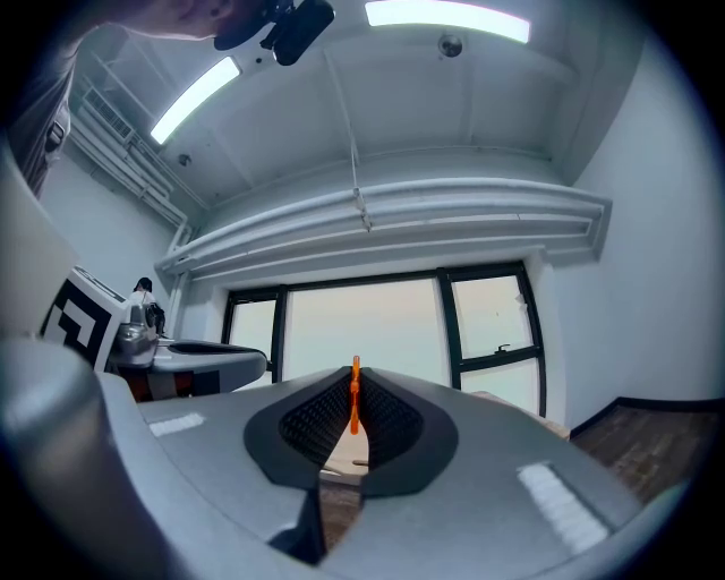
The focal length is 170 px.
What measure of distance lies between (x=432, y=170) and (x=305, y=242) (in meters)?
1.489

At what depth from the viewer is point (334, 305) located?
170.6 centimetres

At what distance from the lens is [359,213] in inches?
46.22

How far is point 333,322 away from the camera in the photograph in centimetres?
165.2

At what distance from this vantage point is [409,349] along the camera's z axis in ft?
4.657

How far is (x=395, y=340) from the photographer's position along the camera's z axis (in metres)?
1.471

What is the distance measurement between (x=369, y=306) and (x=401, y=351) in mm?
507

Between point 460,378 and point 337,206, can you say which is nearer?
point 337,206

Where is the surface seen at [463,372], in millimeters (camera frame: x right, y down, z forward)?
(838, 699, 1214)

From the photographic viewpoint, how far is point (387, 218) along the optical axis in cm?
118.0

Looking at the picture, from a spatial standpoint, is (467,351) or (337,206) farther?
(467,351)

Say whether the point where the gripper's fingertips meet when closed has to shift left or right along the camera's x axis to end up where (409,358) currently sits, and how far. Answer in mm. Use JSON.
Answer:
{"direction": "right", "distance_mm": 415}

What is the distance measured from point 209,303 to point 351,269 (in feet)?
6.104

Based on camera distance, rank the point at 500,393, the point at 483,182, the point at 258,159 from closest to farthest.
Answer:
the point at 483,182, the point at 500,393, the point at 258,159

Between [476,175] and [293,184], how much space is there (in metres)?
2.102

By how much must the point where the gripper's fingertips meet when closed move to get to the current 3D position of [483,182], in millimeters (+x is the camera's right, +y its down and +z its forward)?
(771, -716, 747)

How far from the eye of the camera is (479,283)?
1.422 metres

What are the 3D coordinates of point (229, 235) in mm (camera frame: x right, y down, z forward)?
(-1141, -452, 1225)

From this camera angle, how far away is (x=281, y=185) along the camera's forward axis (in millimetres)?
1947

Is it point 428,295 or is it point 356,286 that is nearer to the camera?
point 428,295

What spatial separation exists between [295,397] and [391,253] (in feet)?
4.601

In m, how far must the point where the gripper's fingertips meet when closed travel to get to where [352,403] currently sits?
0.023

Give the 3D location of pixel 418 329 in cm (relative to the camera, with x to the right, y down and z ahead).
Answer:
(49.9, 36.8, 145.8)

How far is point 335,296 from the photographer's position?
173.5cm

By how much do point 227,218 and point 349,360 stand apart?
2547 millimetres

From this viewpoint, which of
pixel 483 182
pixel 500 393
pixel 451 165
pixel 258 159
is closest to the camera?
pixel 483 182

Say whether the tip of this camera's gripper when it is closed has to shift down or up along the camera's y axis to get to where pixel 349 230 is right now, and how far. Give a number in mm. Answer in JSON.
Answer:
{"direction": "up", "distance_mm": 502}
